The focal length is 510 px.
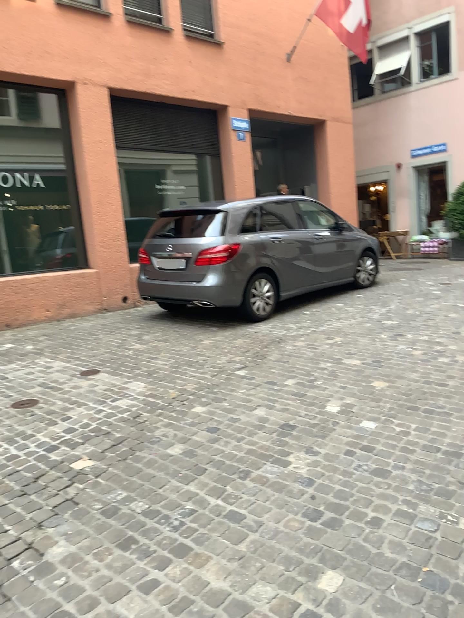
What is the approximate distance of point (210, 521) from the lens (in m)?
2.35

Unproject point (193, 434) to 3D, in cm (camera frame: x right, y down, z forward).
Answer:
(-24, 84, 324)

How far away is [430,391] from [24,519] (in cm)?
275

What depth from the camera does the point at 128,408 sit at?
3.72 meters

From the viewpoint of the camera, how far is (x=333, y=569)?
6.57 ft

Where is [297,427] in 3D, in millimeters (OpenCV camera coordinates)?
(420, 793, 3254)

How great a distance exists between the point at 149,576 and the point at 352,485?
1085mm

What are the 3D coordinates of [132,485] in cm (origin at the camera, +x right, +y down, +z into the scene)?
(-51, 96, 268)

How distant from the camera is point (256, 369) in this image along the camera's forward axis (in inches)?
176

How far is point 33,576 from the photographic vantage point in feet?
6.76

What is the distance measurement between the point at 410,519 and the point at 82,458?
1.81 meters

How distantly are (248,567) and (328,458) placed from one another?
3.08 feet

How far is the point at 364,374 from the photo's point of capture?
4152mm

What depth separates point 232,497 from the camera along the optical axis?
253 centimetres

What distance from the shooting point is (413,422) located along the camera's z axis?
10.5ft

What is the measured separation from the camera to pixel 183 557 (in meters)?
2.12
